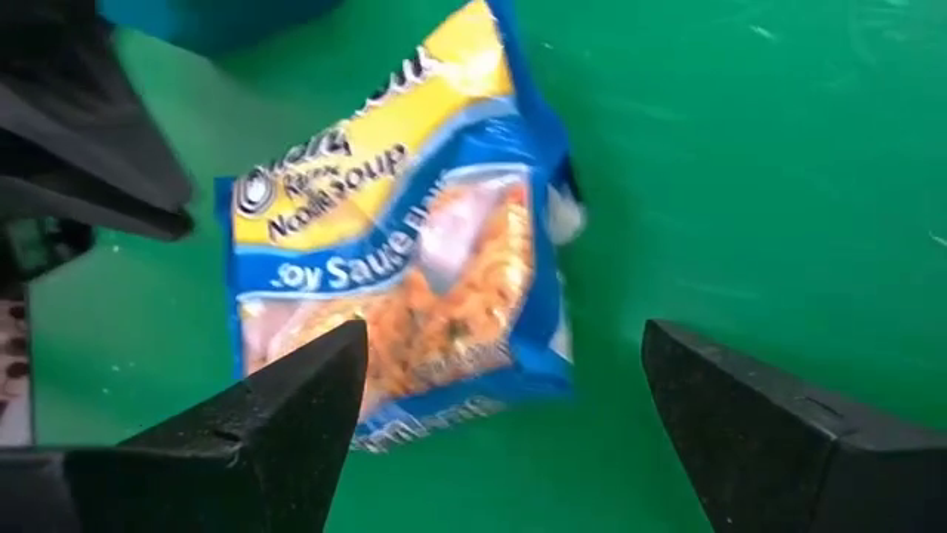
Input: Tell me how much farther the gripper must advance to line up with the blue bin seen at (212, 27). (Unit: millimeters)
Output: 212 mm
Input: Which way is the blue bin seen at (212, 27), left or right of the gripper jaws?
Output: Left
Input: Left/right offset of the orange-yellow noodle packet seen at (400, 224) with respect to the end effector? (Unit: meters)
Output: Left 0.030 m
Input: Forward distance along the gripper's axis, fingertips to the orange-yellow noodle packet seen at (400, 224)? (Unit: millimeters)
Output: 35 mm
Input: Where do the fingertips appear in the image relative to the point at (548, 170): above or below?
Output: Below
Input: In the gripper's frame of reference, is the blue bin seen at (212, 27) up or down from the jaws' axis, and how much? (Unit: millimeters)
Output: Up 86 mm
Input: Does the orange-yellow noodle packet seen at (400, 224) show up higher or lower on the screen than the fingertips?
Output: Higher
